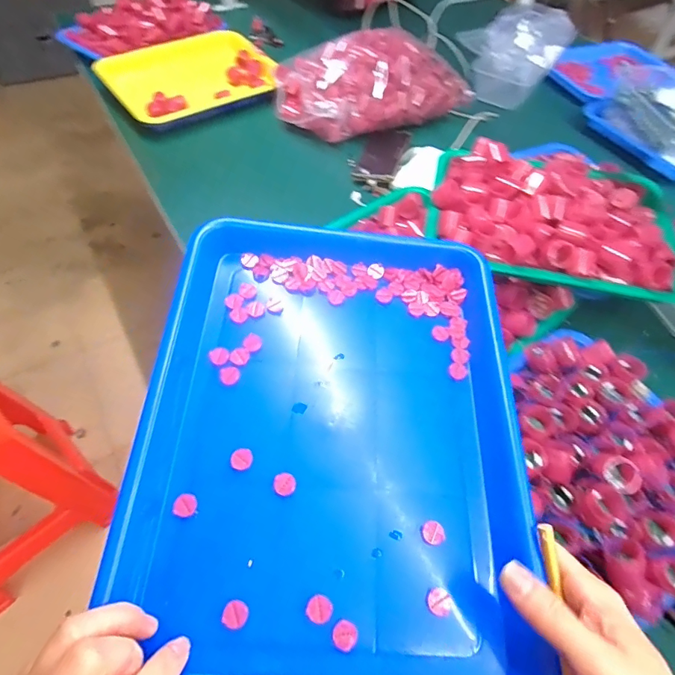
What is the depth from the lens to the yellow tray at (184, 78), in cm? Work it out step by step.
Edge pixels: (114, 97), (271, 58)
Physical size across the line of sight ≈ 33.9 cm
Size in pixels = √((271 - 114)² + (97 - 58)²) = 162 px
Focal length ≈ 450 px
Depth = focal length · physical size / size in pixels = 450 · 33.9 / 162 = 94.2 cm
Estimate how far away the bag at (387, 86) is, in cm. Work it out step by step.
Edge pixels: (277, 116), (459, 74)
Physical size across the line of sight ≈ 36.4 cm
Size in pixels = √((459 - 277)² + (116 - 74)²) = 187 px
Depth = focal length · physical size / size in pixels = 450 · 36.4 / 187 = 87.6 cm
